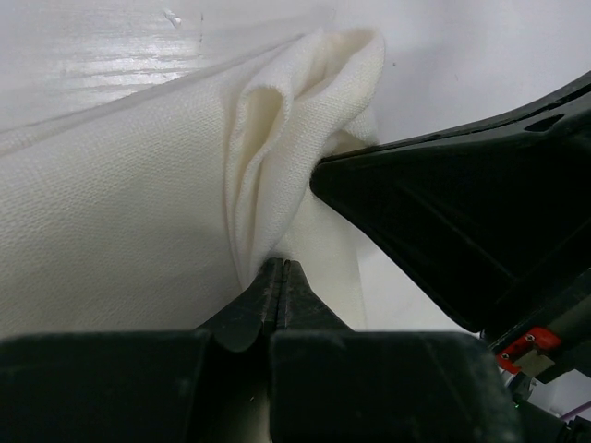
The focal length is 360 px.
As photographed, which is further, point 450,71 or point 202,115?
point 450,71

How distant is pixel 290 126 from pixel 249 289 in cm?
5.2

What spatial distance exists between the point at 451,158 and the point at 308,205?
6.2 centimetres

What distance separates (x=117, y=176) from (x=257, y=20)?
2.78 inches

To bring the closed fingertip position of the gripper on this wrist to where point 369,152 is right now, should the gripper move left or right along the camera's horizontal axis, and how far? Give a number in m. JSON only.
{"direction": "right", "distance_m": 0.030}

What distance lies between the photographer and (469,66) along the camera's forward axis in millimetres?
219

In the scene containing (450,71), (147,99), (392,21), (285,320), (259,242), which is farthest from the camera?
(450,71)

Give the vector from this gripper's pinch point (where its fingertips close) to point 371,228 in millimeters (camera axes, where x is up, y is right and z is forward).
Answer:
(16, 32, -20)

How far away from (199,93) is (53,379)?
96 millimetres

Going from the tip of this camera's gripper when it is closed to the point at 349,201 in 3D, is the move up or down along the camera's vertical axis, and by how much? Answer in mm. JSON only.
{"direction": "up", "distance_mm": 25}

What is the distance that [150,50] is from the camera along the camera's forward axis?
10.3 centimetres

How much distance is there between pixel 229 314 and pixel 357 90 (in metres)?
0.077

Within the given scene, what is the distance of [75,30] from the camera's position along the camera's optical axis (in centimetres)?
9.1

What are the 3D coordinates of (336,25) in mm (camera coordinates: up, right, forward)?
(81, 16, 145)

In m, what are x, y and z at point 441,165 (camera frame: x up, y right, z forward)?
(0.018, 0.043, 0.107)

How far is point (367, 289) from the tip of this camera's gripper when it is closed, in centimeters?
7.6

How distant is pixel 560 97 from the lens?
0.105 metres

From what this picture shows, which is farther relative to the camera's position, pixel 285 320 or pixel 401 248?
pixel 401 248

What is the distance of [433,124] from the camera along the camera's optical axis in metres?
0.208

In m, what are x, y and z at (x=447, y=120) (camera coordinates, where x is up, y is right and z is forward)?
(0.064, 0.090, 0.217)

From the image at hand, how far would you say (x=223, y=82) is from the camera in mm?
115

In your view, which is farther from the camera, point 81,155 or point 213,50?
point 213,50

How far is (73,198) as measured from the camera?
9.4 centimetres

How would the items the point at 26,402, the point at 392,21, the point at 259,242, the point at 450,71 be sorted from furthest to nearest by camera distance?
the point at 450,71 → the point at 392,21 → the point at 259,242 → the point at 26,402

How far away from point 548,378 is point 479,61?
0.651ft

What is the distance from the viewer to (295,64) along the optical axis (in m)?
0.118

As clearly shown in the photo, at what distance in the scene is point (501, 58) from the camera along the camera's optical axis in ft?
0.797
